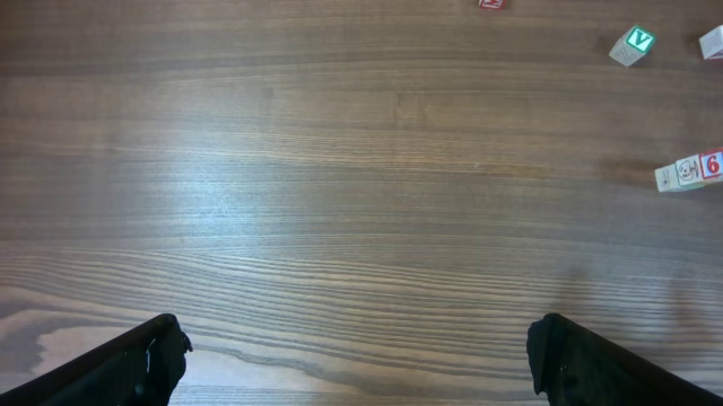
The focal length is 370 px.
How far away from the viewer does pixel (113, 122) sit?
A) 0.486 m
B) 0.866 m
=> A
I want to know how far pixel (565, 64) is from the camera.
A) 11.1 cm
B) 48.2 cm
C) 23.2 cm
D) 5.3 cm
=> B
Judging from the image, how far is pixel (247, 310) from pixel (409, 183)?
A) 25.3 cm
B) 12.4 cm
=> A
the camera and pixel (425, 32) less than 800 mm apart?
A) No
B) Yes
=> B
